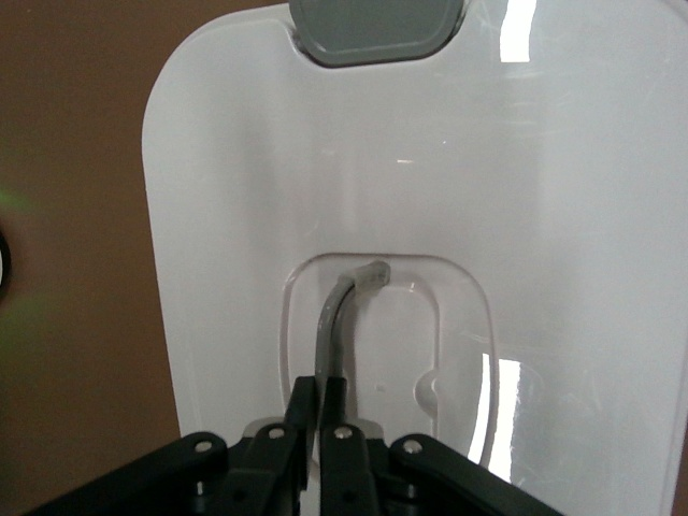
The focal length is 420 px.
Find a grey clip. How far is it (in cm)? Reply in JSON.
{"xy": [376, 27], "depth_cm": 21.7}
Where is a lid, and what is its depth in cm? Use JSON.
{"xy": [536, 215], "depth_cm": 21.7}
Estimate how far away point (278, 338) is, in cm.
26.5
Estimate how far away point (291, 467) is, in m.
0.113
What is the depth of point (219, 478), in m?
0.109
